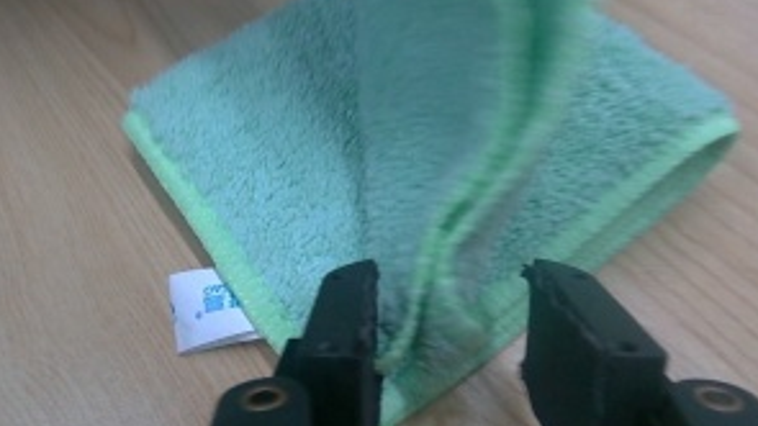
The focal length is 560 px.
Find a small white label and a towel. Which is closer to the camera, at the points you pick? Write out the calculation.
Small white label: at (206, 314), depth ~ 14.2 cm
Towel: at (435, 127), depth ~ 12.0 cm
Depths: 12.0 < 14.2
Closer to the camera: towel
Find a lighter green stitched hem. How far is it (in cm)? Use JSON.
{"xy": [263, 311], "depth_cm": 13.7}
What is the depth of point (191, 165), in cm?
16.2
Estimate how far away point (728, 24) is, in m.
0.171
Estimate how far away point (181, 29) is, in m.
0.197
